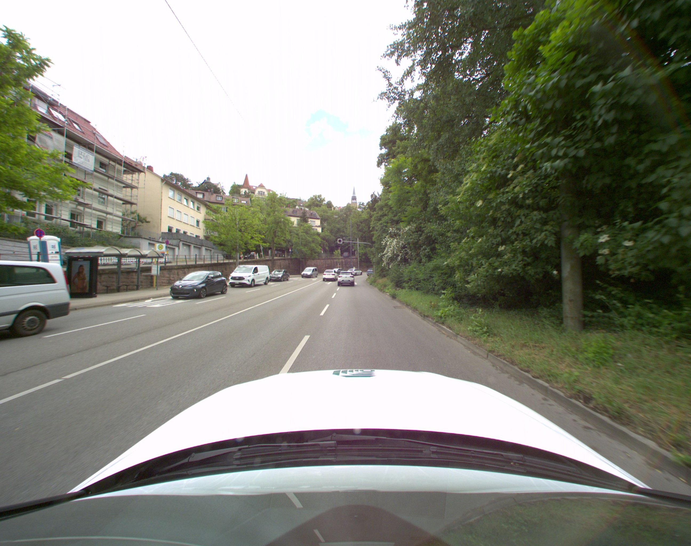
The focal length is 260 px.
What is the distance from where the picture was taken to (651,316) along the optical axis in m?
3.46

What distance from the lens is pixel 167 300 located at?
1384cm

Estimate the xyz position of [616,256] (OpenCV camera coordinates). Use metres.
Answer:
(3.71, -0.20, 3.60)

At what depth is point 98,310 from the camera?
34.4 feet

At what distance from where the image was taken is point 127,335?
21.3 ft

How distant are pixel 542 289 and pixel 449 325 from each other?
94.8 inches

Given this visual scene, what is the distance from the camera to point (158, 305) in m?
11.8

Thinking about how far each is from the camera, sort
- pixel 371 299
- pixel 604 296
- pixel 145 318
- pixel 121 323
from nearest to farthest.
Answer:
pixel 604 296
pixel 121 323
pixel 145 318
pixel 371 299

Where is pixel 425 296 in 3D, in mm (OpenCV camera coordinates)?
(3213, 1047, 11059)

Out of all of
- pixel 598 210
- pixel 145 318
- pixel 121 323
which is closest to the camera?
pixel 598 210

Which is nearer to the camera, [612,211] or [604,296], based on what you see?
[612,211]

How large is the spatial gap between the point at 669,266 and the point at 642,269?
0.51m

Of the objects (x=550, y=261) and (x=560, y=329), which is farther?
(x=550, y=261)

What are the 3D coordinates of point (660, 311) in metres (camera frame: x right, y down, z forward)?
(4.08, 0.52, 3.40)

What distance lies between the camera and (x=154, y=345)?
559cm

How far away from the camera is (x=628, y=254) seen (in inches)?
134

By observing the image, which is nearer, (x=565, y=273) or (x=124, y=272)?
(x=565, y=273)

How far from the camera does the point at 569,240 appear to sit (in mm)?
4323

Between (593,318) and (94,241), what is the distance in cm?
3520

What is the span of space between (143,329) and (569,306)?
395 inches

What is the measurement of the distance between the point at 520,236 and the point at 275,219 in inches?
1493

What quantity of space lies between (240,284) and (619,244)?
23232 millimetres

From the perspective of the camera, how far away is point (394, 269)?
1884 cm
